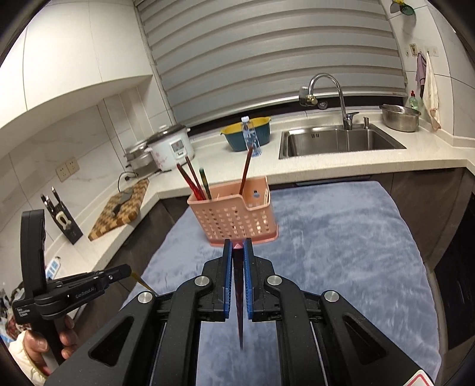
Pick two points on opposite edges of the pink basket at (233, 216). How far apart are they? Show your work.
Real span ≈ 17.9 cm
Opposite edges: (198, 221), (272, 207)
Span in pixels = √((272 − 198)² + (221 − 207)²) = 75 px
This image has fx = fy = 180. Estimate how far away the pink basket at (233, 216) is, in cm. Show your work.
Distance from the camera = focal length × real span / span in pixels = 180 × 17.9 / 75 = 43.0 cm
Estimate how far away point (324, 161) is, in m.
0.582
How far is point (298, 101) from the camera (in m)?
0.999
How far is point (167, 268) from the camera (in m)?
0.448
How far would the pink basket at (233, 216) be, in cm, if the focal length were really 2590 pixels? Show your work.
Distance from the camera = focal length × real span / span in pixels = 2590 × 17.9 / 75 = 618.1 cm
